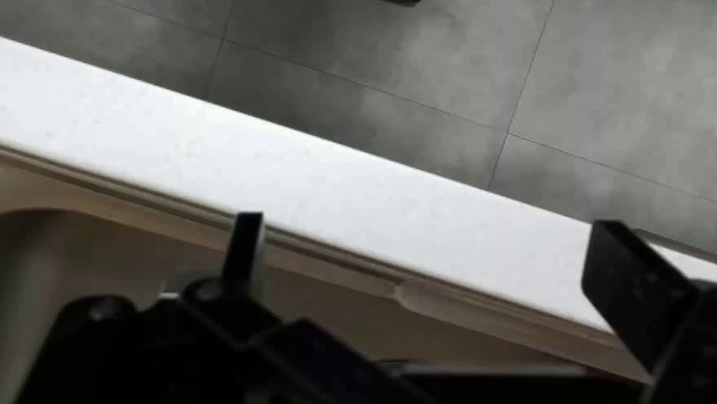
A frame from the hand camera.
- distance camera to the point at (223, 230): 34.8 centimeters.
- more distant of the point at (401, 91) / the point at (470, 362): The point at (401, 91).
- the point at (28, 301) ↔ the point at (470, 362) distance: 39.9 centimeters.
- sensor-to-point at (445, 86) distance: 119.7 centimeters.
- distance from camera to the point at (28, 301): 50.8 centimeters.
